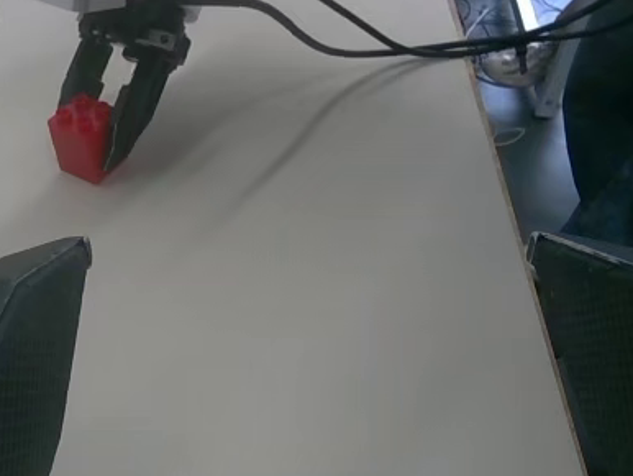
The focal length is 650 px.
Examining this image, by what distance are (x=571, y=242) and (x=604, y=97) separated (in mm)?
894

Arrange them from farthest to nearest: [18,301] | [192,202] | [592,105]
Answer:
1. [592,105]
2. [192,202]
3. [18,301]

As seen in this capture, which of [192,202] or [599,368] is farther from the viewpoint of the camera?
[192,202]

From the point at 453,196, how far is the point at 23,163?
0.258 m

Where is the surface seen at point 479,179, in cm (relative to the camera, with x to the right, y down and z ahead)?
(9.4, -3.4, 39.0)

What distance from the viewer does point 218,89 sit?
1.404 ft

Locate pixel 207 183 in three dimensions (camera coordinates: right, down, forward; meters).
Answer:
(-0.064, -0.032, 0.373)

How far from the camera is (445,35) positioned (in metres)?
0.484

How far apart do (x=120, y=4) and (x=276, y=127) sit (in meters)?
0.123

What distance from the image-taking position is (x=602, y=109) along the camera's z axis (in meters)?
0.913

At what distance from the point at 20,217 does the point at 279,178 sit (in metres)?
0.150

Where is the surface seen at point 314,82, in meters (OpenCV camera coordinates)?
(-0.002, -0.105, 0.437)

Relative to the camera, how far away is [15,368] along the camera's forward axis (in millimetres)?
69

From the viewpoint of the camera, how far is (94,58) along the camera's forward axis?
359mm

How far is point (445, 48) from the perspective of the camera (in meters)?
0.465

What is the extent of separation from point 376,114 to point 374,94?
20 millimetres

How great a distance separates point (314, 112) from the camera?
0.419m

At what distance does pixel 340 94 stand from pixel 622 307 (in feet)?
1.190

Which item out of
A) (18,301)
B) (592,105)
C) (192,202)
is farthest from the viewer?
(592,105)

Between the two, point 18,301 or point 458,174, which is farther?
point 458,174

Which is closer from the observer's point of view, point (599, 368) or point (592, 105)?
point (599, 368)

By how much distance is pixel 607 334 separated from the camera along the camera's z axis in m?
0.088

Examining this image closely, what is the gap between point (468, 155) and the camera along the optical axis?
403 mm
